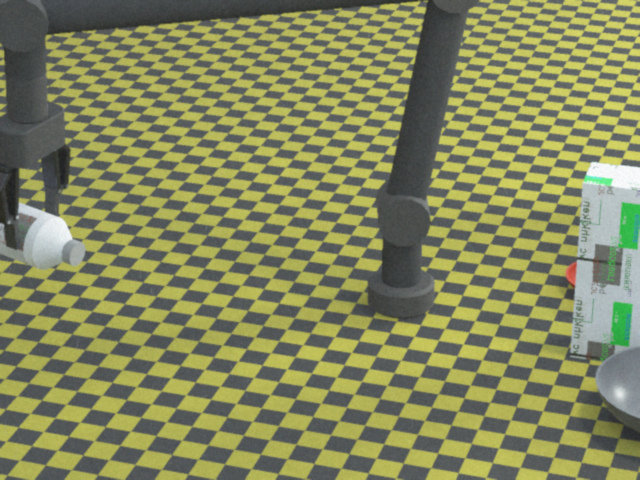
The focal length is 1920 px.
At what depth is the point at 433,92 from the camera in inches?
88.38

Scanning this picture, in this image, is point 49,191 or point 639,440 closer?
point 639,440

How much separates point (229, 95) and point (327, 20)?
15.00 inches

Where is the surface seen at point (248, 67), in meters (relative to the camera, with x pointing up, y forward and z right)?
(0.281, 3.124, -0.116)

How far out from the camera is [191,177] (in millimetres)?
2735

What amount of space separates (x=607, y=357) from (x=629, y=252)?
0.142 metres

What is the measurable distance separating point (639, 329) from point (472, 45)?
1.081 meters

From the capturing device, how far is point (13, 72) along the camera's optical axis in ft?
7.260

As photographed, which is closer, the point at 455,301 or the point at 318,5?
the point at 318,5

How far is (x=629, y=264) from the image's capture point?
2204mm

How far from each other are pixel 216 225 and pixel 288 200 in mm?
126

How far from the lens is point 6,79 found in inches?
87.72

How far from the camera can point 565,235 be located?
2.573 metres

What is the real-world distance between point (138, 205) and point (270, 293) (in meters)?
0.319

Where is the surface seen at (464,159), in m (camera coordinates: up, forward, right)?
(0.117, 2.797, 0.211)

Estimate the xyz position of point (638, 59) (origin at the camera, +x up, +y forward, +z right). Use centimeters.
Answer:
(29.8, 316.5, 52.6)

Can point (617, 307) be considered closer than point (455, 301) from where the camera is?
Yes

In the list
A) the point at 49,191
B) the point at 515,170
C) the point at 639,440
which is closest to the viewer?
the point at 639,440

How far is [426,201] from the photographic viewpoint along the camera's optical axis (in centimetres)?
232.8

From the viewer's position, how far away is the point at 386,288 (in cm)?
235.9

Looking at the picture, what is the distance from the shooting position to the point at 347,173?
2.750 m

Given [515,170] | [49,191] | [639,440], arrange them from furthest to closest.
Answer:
[515,170]
[49,191]
[639,440]

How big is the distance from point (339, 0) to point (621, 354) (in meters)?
0.517
